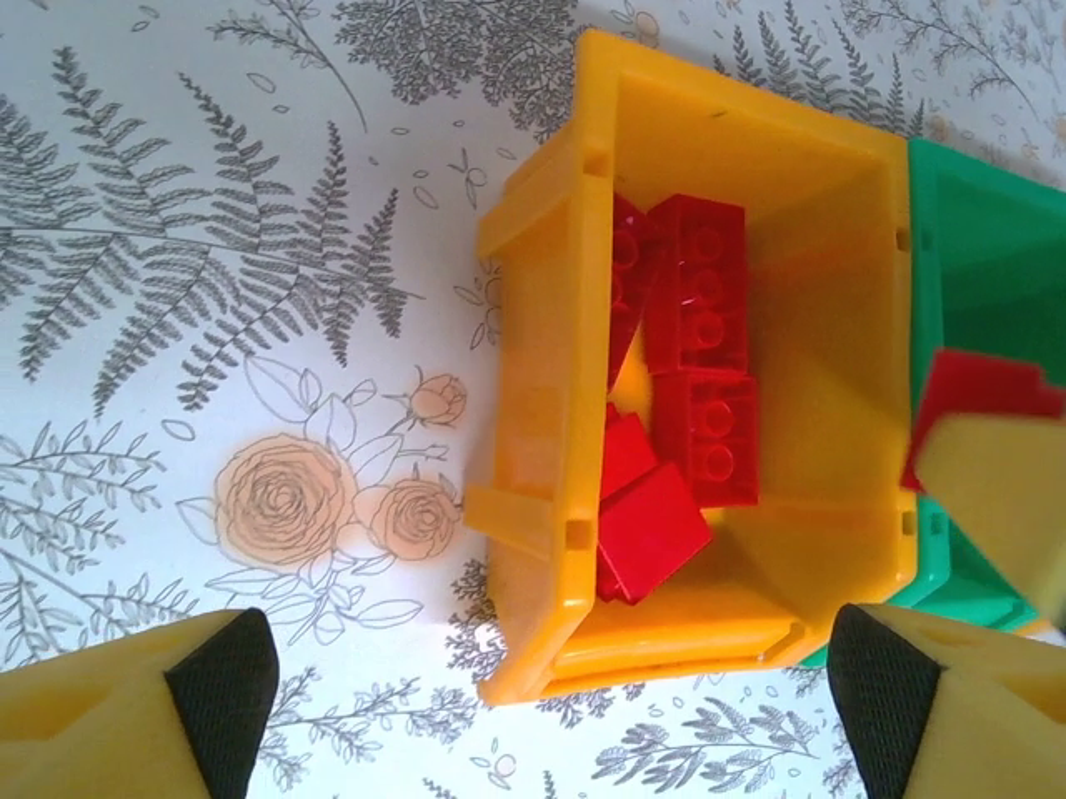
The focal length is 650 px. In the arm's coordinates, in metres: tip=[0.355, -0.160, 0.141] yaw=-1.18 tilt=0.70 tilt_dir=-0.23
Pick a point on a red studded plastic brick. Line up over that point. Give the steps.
Red studded plastic brick: pixel (705, 411)
Going straight down, the gripper lands at: (374, 547)
Error right in the image ~ 0.110 m
Error up in the image ~ 0.044 m
Image right, in the arm's axes = (cos(yaw), sin(yaw)) = (cos(-1.18), sin(-1.18)) = (0.381, -0.925)
Image up, in the arm's axes = (-sin(yaw), cos(yaw)) = (0.925, 0.381)
Move = error right * image right + error up * image up = 0.110 * (0.381, -0.925) + 0.044 * (0.925, 0.381) = (0.083, -0.085) m
New position = tip + move = (0.355, -0.160) + (0.083, -0.085) = (0.438, -0.245) m
Distance to move = sqrt(0.083**2 + (-0.085)**2) = 0.119 m
Already lined up (within 0.02 m)? 0.119 >= 0.02, so no
